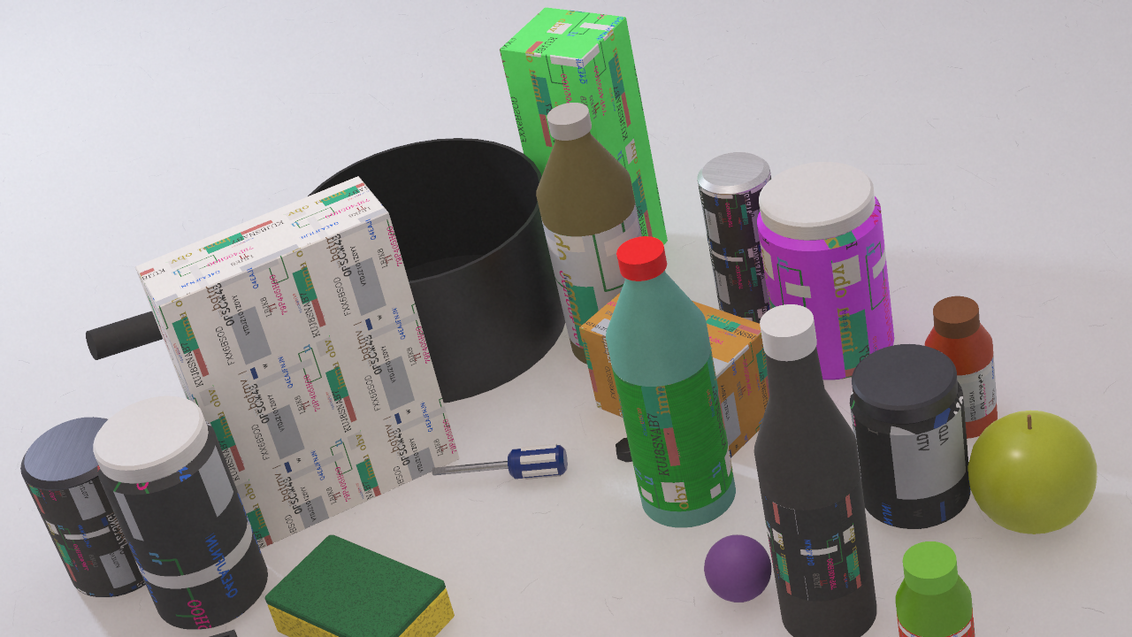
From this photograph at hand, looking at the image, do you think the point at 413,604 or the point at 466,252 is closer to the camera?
the point at 413,604

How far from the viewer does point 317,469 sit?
1324 millimetres

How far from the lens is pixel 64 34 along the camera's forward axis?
2.10 m

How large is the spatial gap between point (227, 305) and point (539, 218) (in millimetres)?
280

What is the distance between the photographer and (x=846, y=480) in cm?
109.5

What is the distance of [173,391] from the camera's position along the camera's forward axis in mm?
1510

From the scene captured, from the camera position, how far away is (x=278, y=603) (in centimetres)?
123.9

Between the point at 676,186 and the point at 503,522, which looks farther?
the point at 676,186

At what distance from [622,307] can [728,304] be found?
0.789 feet

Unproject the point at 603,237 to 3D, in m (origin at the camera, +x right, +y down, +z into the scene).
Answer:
(0.027, -0.058, 1.361)

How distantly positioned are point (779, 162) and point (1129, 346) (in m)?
0.38

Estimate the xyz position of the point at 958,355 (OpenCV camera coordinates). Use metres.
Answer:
(0.260, 0.024, 1.254)

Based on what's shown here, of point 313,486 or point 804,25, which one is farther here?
point 804,25

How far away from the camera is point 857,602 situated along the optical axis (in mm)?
1149

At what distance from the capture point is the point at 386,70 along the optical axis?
6.180ft

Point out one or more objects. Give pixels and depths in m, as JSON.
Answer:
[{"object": "can", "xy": [736, 231], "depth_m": 1.371}, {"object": "bottle", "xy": [584, 218], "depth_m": 1.349}]

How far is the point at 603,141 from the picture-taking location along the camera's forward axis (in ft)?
4.71

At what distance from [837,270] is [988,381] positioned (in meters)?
0.13
